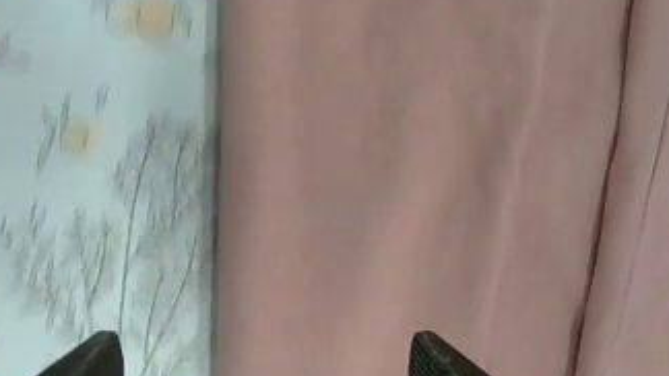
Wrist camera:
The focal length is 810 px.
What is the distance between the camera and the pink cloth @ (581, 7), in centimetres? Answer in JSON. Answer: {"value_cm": 26.2}
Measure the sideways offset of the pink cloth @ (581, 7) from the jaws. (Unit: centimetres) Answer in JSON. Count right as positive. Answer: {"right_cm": 10.1}
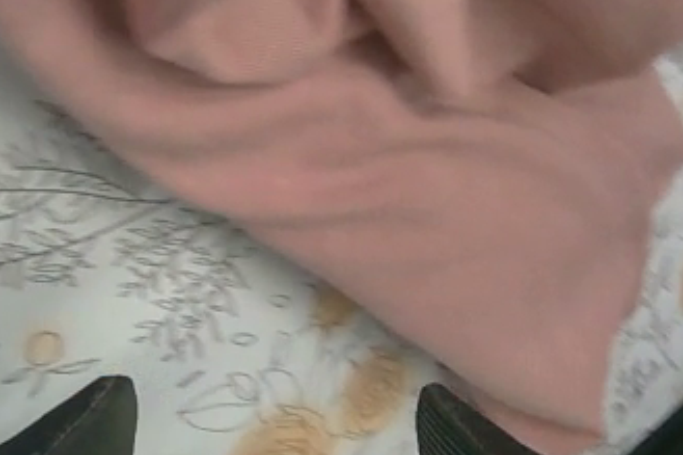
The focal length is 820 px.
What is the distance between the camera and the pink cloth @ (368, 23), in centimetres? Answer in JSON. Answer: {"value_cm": 17.6}
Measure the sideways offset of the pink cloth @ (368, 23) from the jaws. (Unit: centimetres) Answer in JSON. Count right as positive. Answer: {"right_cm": 2.1}
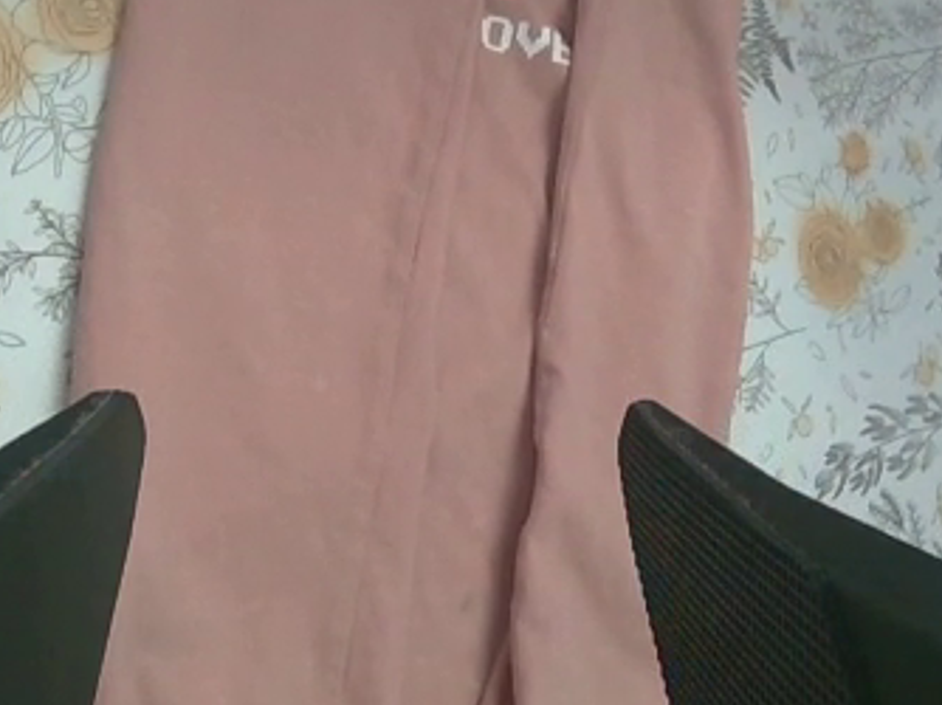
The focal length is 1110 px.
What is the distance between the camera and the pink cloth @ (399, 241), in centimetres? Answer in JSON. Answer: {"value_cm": 37.3}
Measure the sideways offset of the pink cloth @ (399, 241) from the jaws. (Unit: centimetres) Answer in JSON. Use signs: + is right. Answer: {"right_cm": 0.6}
